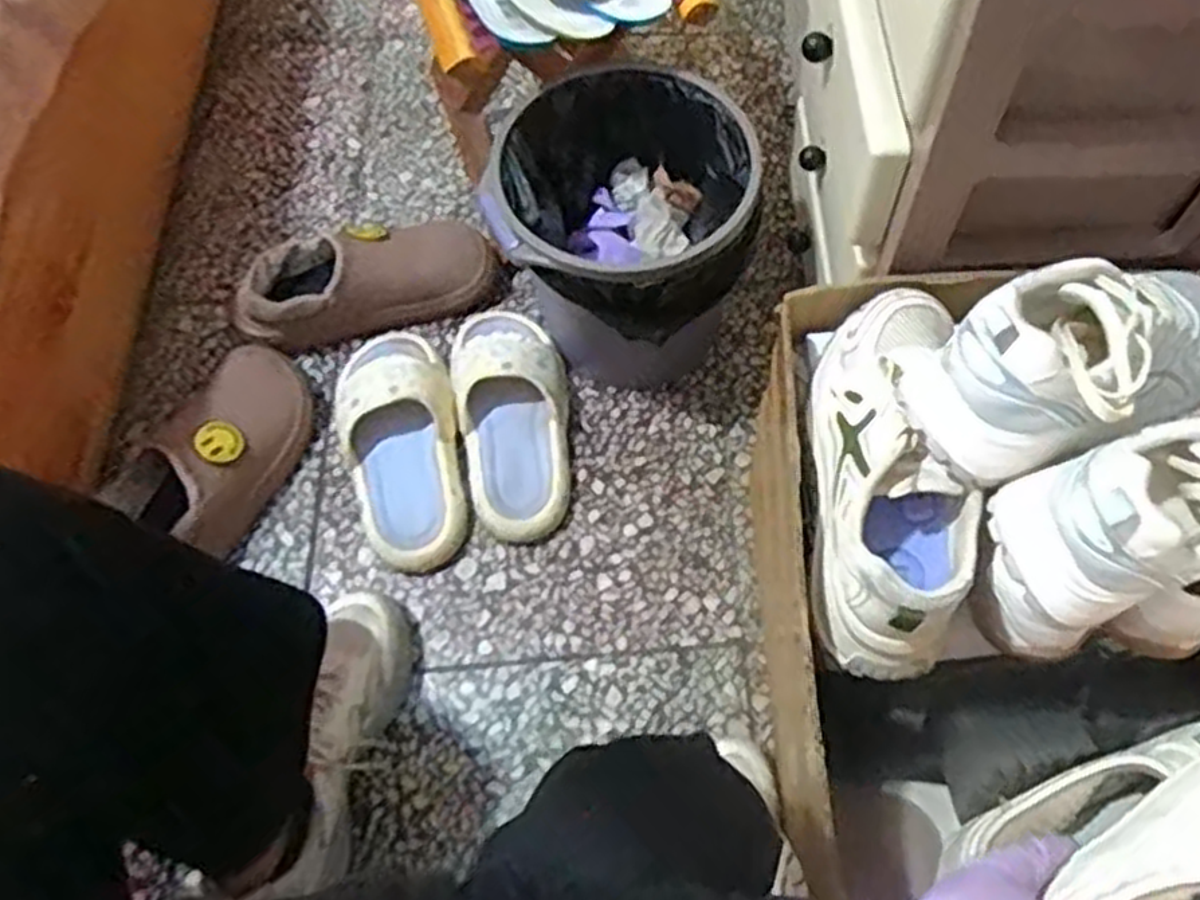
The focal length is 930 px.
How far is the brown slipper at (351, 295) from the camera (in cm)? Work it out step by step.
Edges: (231, 310), (501, 263)
True span across the view ≈ 28.2 cm
Apparent span = √((501 - 231)² + (310 - 263)²) = 274 px
Distance = focal length · true span / apparent span = 930 · 28.2 / 274 = 95.7 cm
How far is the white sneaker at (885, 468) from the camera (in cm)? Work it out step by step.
Edges: (892, 288), (904, 681)
True span across the view ≈ 25.4 cm
Apparent span = √((904 - 892)² + (681 - 288)²) = 393 px
Distance = focal length · true span / apparent span = 930 · 25.4 / 393 = 60.1 cm
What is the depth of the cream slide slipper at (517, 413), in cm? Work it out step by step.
Edges: (497, 310), (537, 542)
True span across the view ≈ 22.8 cm
Apparent span = √((537 - 497)² + (542 - 310)²) = 235 px
Distance = focal length · true span / apparent span = 930 · 22.8 / 235 = 90.2 cm
